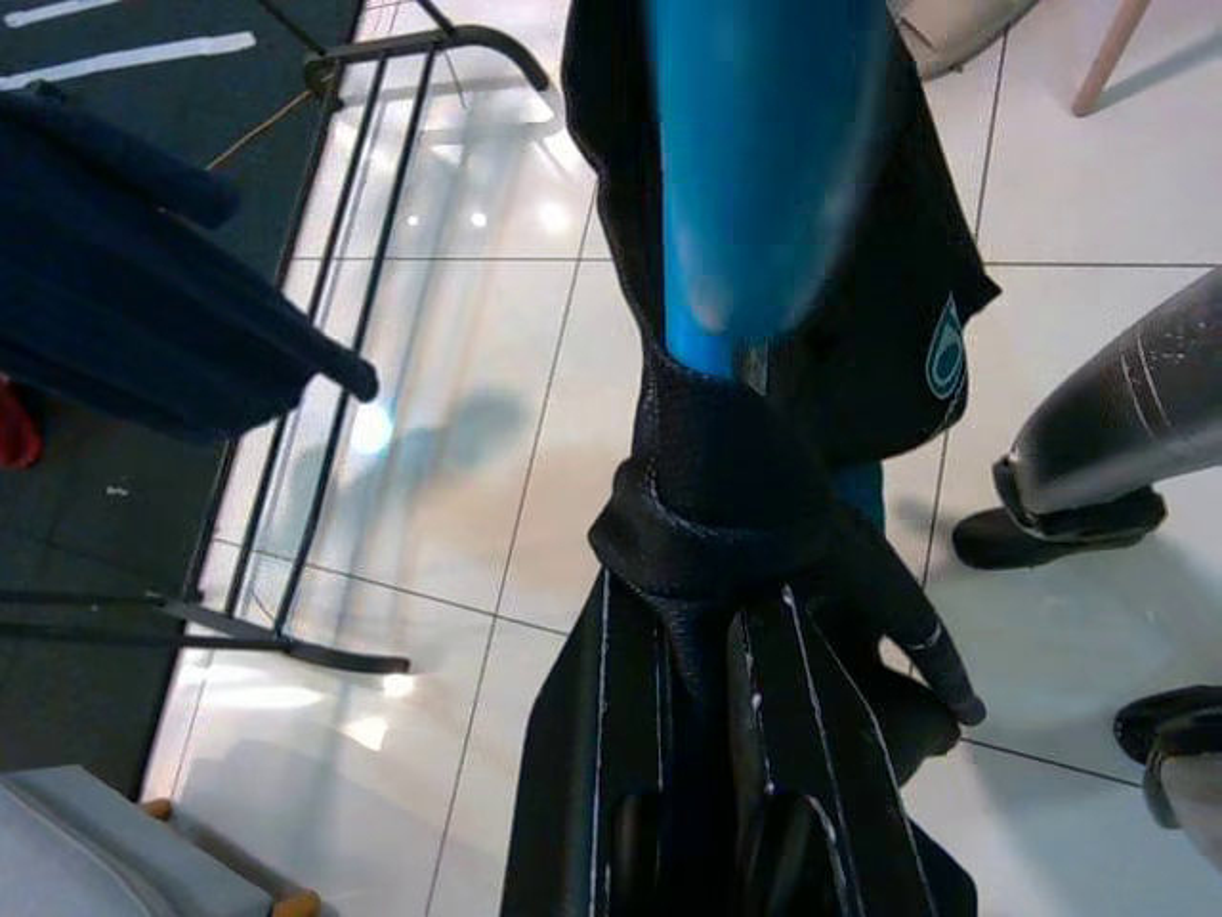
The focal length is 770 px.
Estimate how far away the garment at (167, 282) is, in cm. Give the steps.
Actual size ≈ 29.5 cm
Endpoints: (101, 410), (221, 181)
Size in the image = √((221 − 101)² + (410 − 181)²) = 259 px
Depth = focal length × actual size / size in the image = 770 × 29.5 / 259 = 87.7 cm
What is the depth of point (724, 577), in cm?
7.9
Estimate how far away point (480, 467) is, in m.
1.138
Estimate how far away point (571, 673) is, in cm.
7.9
